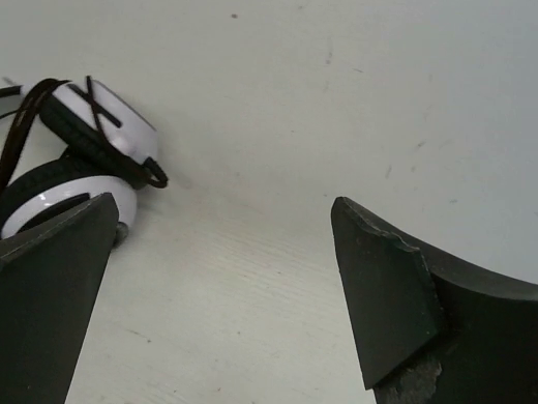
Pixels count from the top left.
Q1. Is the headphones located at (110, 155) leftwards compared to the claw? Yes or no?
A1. yes

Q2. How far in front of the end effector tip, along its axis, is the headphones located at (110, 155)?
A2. about 0.104 meters

